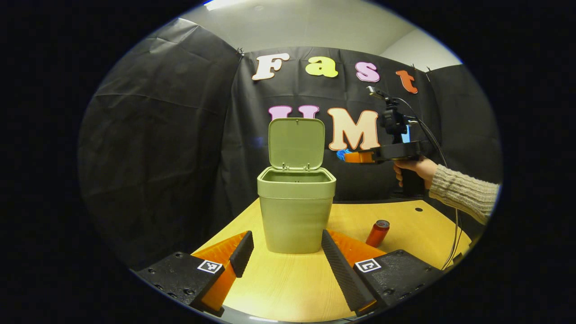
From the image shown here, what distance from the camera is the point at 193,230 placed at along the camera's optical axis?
617mm

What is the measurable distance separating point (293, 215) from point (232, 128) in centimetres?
79.1

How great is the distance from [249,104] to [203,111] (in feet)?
1.08

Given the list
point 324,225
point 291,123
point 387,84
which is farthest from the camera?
point 387,84

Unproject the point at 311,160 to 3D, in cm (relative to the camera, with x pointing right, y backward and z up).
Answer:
(8.1, -48.0, 0.9)

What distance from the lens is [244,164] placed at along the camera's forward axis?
0.93 m

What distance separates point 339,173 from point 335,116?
1.301ft

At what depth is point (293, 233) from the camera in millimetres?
344

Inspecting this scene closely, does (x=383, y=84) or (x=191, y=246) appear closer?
(x=191, y=246)

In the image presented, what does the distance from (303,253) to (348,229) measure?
242 millimetres

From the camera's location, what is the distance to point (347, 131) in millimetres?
782

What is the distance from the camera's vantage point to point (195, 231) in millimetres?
626

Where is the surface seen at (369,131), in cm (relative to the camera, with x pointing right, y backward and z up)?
(50.5, -75.5, 22.0)

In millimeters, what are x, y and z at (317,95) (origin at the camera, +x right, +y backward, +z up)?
(181, -778, 474)

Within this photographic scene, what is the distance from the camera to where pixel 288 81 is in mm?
789

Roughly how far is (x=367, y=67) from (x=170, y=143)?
1302 millimetres

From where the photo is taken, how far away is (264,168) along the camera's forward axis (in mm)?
904

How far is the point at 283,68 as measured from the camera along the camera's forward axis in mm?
779

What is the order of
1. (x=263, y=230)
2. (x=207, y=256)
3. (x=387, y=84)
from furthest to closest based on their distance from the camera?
(x=387, y=84), (x=263, y=230), (x=207, y=256)

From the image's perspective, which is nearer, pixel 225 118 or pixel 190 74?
pixel 190 74

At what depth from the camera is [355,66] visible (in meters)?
0.70

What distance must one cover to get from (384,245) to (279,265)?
37.6 cm
